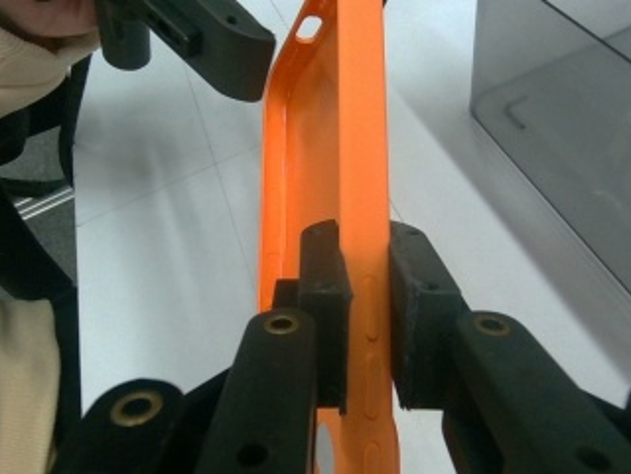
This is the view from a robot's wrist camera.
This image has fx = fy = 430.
the depth at the point at (x=551, y=411) (cm)?
=> 5.0
From where this photo was taken, how far away is the point at (x=346, y=210) (cm)?
=> 9.4
Of the point at (x=367, y=433) and the point at (x=111, y=364), which is a longer way from the camera?
=> point at (x=111, y=364)
Is the point at (x=432, y=439) in front of the point at (x=146, y=271), as seen from the camera?
=> Yes
